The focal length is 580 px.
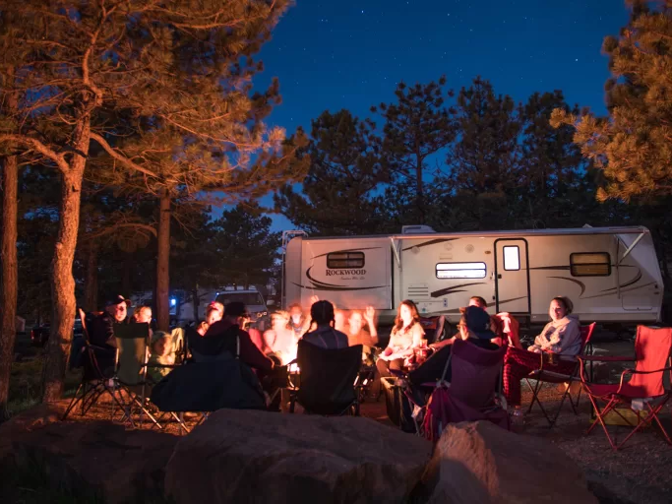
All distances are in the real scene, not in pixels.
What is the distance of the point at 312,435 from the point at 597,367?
5340 mm

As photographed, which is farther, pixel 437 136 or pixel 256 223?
pixel 256 223

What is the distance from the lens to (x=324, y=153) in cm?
1973

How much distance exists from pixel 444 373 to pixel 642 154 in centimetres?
444

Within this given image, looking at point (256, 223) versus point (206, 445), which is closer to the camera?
point (206, 445)

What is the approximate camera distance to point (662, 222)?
19.8 m

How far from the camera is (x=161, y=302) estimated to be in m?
12.7

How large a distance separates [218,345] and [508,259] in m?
8.11

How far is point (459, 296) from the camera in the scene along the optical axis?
11205 mm

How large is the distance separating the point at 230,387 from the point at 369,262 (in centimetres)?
753

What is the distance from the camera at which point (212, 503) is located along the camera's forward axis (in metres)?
2.85

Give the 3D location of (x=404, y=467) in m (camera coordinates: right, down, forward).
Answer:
(0.33, 1.04, 2.81)

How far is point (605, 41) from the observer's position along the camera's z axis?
7.22 meters

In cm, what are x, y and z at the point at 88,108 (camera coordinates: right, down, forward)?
(-261, -151, 615)

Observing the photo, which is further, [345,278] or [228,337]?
[345,278]

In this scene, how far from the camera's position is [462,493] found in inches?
102

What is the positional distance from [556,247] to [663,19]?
567cm

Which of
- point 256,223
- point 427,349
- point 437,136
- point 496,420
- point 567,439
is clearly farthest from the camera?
point 256,223

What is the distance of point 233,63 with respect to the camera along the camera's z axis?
327 inches

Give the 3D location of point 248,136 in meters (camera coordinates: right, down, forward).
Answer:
(-1.04, -1.37, 6.91)

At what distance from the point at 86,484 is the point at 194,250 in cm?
2370

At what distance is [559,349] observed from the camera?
5.50 m

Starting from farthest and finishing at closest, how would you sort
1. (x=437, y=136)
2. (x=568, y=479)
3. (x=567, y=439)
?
(x=437, y=136)
(x=567, y=439)
(x=568, y=479)
